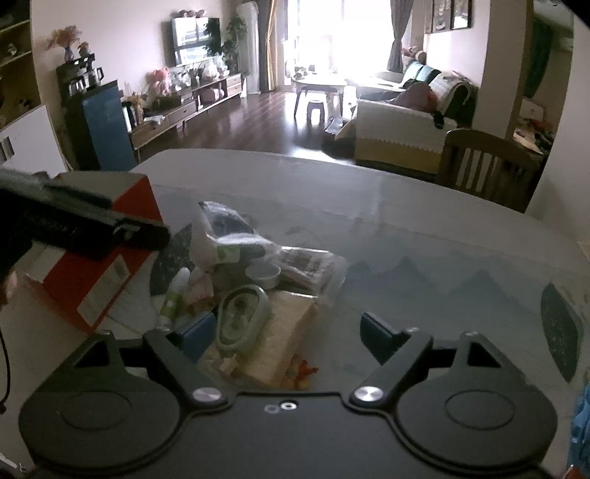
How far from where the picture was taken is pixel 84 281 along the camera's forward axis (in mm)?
257

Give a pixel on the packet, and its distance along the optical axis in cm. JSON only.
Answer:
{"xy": [310, 265], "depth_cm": 32.8}

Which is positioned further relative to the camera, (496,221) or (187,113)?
(187,113)

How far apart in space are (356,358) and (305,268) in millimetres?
121

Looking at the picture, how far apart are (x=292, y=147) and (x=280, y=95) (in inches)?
93.40

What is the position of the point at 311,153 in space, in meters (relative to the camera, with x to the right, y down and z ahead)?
(0.192, -0.912, 2.377)

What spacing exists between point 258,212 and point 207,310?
0.207 meters

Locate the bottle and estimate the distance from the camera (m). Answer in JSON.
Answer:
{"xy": [174, 294], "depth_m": 0.305}

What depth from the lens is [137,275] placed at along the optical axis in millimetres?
346

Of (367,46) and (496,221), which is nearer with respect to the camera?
(496,221)

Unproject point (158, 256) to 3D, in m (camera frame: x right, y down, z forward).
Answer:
(-0.193, 0.004, 0.372)

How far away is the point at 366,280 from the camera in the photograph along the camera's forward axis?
0.337m

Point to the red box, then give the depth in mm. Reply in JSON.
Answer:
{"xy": [79, 280], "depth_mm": 248}

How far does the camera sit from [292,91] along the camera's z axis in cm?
436.5

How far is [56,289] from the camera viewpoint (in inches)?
8.49

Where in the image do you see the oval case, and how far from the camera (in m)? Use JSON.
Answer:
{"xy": [242, 313], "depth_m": 0.256}

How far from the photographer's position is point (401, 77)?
3.480m

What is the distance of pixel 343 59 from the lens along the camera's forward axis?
12.002 feet

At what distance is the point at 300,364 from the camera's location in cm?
25.3

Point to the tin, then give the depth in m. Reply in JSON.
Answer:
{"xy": [263, 275], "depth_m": 0.299}

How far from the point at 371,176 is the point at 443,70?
2.809 metres
